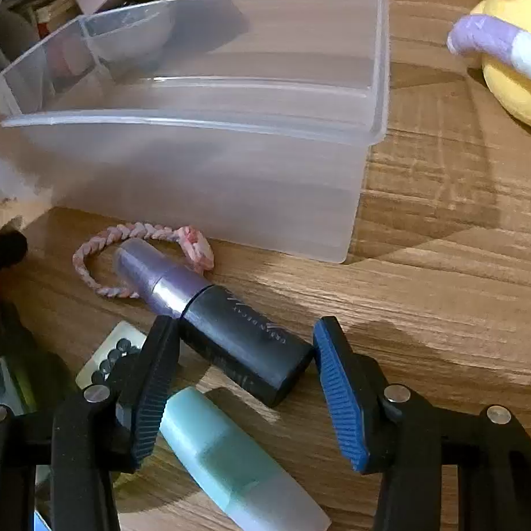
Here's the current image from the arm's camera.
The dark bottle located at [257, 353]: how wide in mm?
24 mm.
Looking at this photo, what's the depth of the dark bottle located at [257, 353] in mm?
108 mm.
